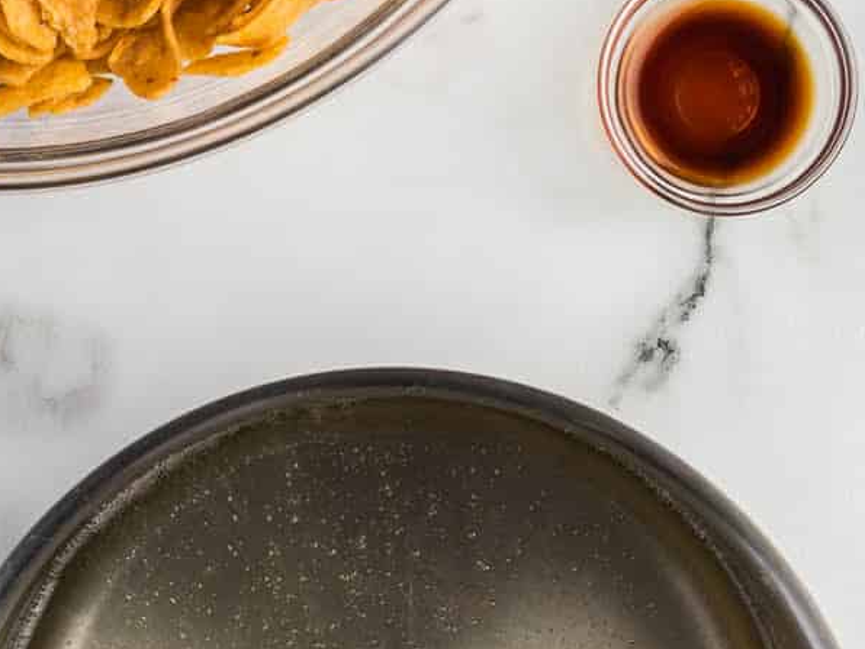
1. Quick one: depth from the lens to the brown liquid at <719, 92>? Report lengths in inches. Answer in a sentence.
The z-distance from the camera to the brown liquid at <719, 92> is 22.4 inches.
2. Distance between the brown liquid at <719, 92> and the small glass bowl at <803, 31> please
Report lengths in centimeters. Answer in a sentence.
The real-world distance between the brown liquid at <719, 92> and the small glass bowl at <803, 31> is approximately 2.2 centimeters.
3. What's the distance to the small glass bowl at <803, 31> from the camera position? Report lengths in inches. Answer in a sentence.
Measured from the camera, the small glass bowl at <803, 31> is 22.1 inches away.
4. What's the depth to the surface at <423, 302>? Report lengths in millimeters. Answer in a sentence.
From the viewpoint of this photo, the surface at <423, 302> is 566 millimeters away.
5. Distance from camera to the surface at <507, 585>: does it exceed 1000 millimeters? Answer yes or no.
no
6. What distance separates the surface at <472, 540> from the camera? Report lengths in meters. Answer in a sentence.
The range from the camera to the surface at <472, 540> is 0.547 meters.
